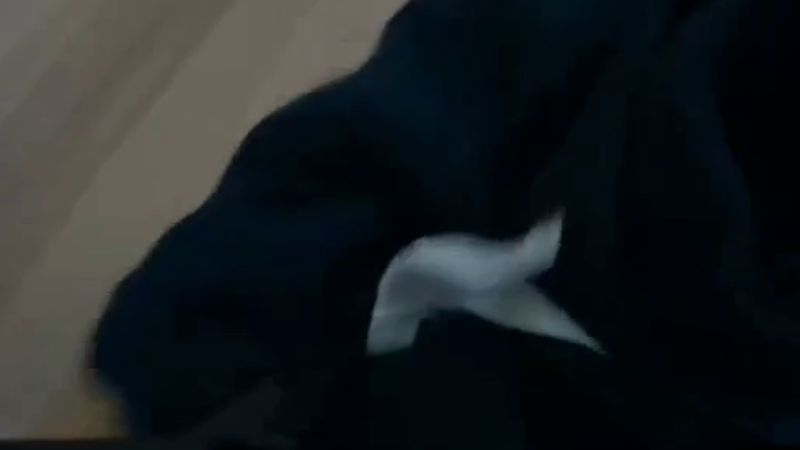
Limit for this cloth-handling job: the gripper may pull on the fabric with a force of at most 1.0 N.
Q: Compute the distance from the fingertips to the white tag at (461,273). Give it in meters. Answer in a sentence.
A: The Euclidean distance from the gripper fingertips to the white tag at (461,273) is 0.017 m.
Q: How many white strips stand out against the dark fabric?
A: There is one white strip.
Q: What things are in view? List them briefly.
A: Dark fabric, a white tag-like strip, a wood-look surface
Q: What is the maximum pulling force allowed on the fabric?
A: 1.0 N
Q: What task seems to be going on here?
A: A piece of dark cloth or clothing seems to be being handled.
